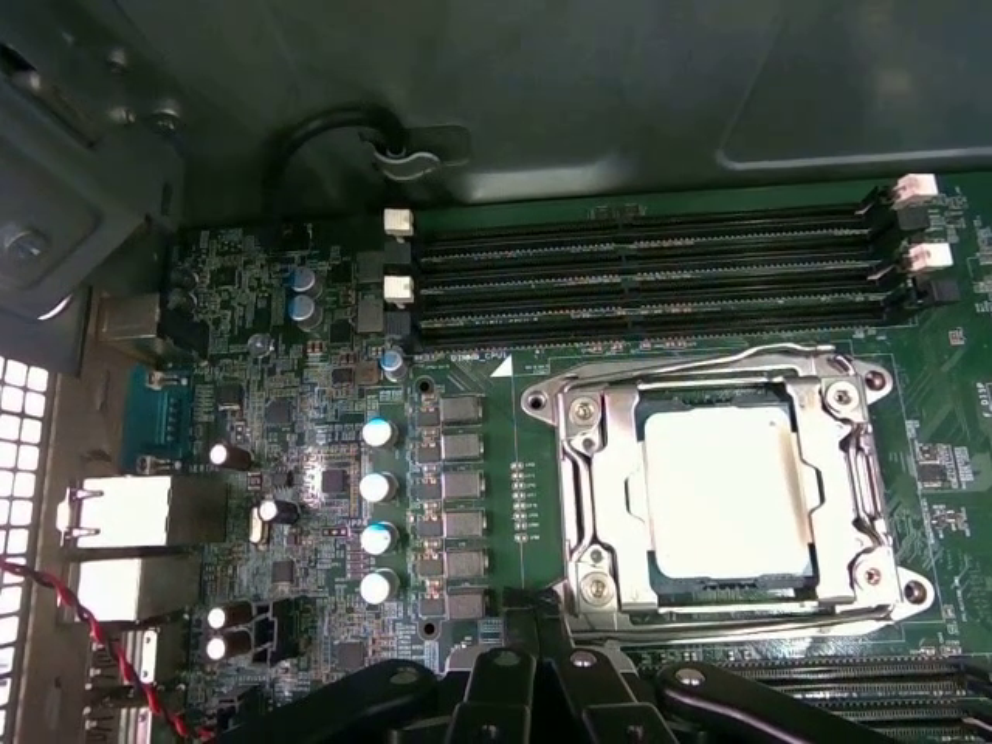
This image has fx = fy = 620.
Guess how far the metal cpu cover at (724, 510) is from the lens. (in centimeters) A rough figure will do. Tell me briefly.
=> Close to 16 cm.
check: width of the metal cpu cover at (724, 510) < 4 cm? (Y/N)
=> N
